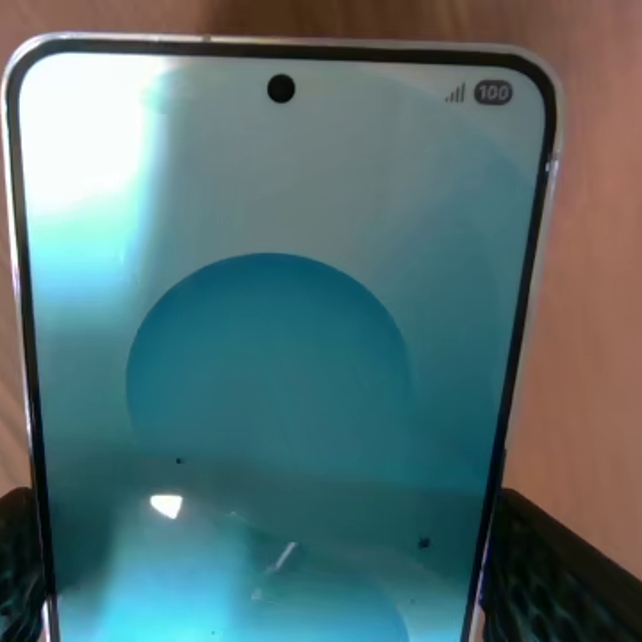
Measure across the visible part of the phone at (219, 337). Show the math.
Actual span ≈ 7.0 cm
Endpoints: (22, 337), (521, 337)
Span in the image = 521 - 22 = 499 px
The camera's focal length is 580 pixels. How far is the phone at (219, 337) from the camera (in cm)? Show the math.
Distance from the camera = focal length · actual span / span in the image = 580 · 7.0 / 499 = 8.1 cm
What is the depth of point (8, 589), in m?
0.08
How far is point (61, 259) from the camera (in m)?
0.08
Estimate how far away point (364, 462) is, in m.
0.09
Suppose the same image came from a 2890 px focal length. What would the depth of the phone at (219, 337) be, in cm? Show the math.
Distance from the camera = focal length · actual span / span in the image = 2890 · 7.0 / 499 = 40.5 cm
